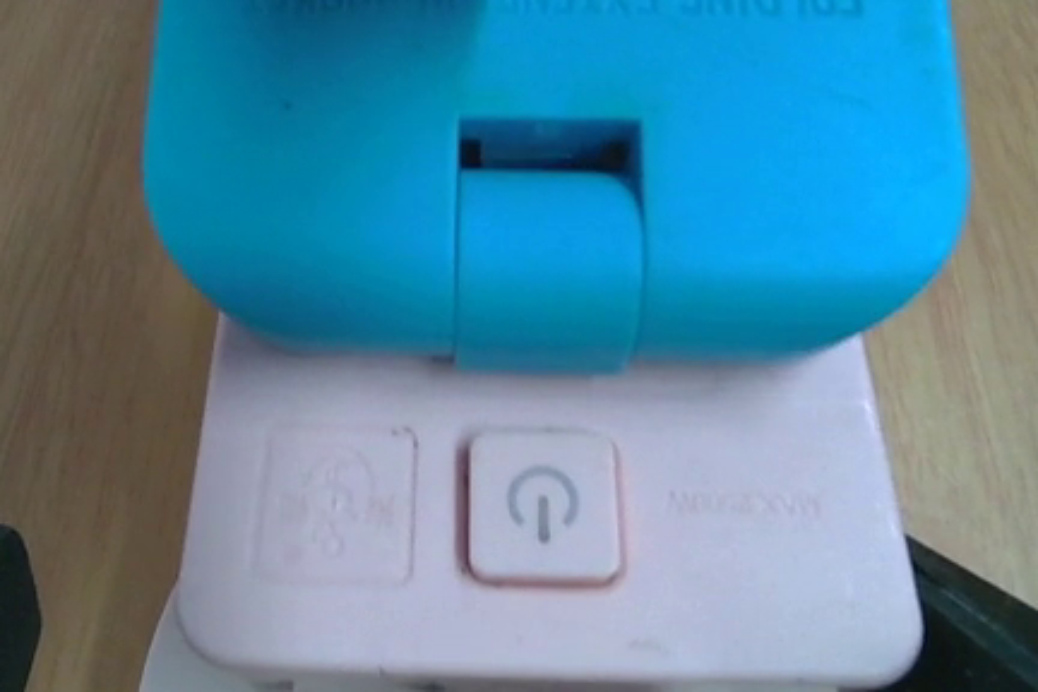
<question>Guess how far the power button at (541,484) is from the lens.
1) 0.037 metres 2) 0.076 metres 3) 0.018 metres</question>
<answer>2) 0.076 metres</answer>
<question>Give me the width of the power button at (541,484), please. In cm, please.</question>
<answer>1.2 centimetres</answer>
